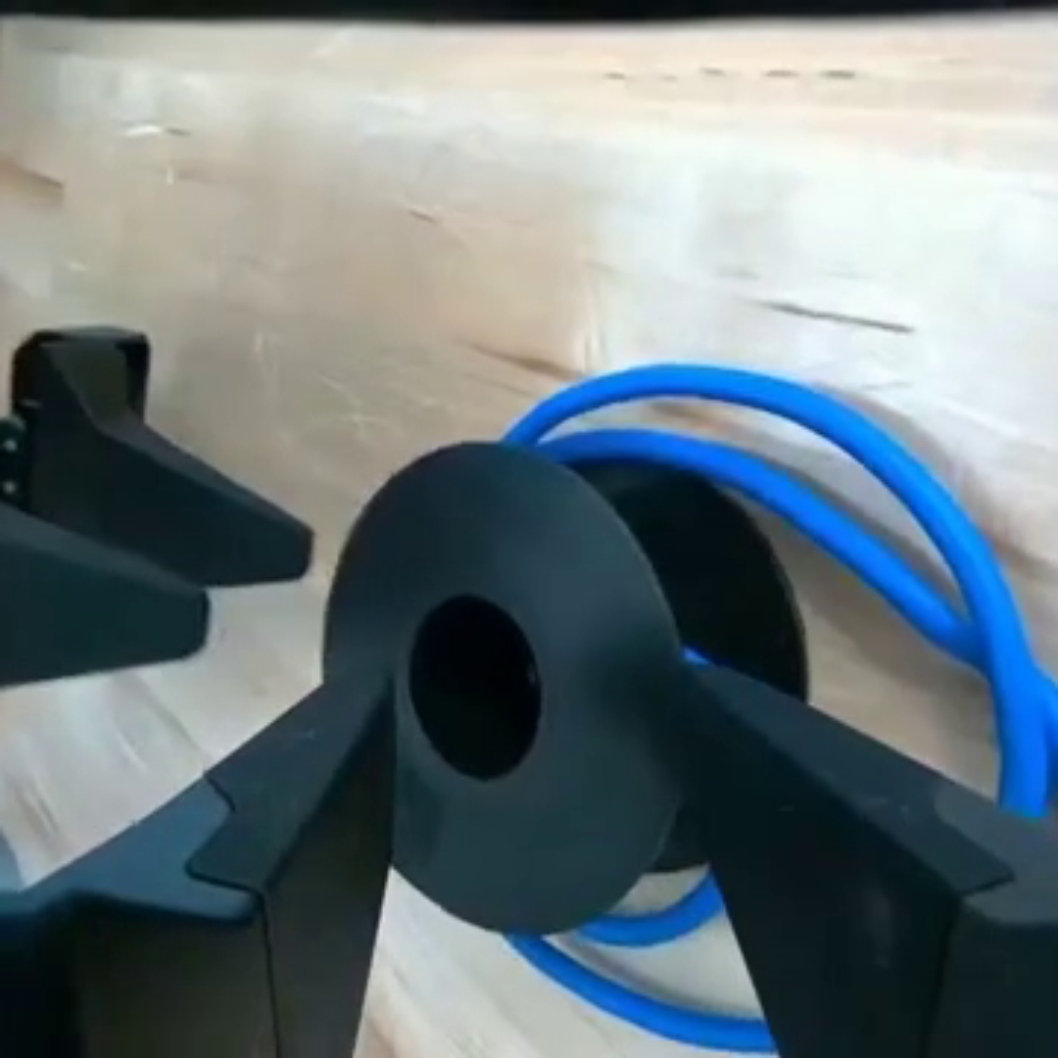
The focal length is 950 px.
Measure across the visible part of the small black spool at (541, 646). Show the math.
Real size ≈ 7.1 cm
Edges: (406, 875), (646, 471)
Apparent size = √((646 - 406)² + (875 - 471)²) = 470 px
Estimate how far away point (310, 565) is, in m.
0.22
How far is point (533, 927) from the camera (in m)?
0.12
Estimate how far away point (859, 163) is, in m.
0.13
